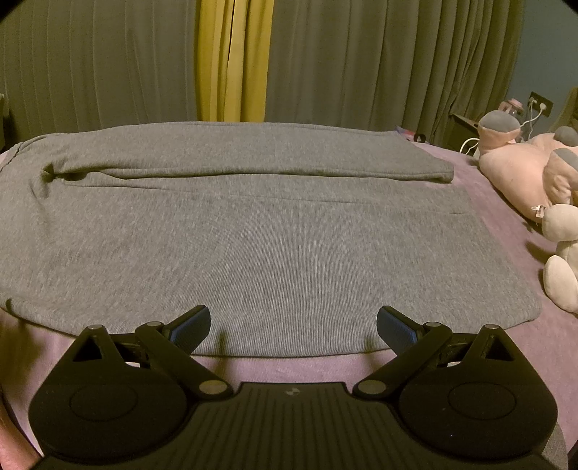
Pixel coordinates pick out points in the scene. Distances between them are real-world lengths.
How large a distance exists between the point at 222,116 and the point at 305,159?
37.78 inches

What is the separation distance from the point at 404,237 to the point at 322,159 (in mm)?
160

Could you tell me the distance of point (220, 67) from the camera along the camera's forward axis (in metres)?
0.95

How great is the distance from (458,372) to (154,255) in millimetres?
243

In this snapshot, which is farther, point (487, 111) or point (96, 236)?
point (487, 111)

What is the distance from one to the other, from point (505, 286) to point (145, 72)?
1.38 metres

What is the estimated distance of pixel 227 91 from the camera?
1028 mm

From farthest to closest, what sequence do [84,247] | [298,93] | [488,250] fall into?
[298,93], [488,250], [84,247]

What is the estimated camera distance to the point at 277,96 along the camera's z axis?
111.4 centimetres

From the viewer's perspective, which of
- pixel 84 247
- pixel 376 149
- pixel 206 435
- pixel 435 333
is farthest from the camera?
pixel 376 149

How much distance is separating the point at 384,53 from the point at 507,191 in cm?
93.4

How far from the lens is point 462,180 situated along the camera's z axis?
0.44 metres

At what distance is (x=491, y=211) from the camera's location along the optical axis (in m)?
0.38

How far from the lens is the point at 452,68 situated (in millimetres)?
969

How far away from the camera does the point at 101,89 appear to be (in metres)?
0.88

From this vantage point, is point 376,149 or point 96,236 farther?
point 376,149

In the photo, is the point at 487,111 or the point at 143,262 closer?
the point at 143,262

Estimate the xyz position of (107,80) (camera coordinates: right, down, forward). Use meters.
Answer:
(-0.875, -0.752, 0.857)

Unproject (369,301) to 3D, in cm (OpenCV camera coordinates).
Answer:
(6.1, 4.9, 21.1)

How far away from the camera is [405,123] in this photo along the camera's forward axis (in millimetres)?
1233

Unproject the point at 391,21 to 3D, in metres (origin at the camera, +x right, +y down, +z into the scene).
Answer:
(0.427, -0.979, 0.834)

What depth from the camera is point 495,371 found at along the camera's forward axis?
50mm

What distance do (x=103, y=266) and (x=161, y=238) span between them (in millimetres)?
66
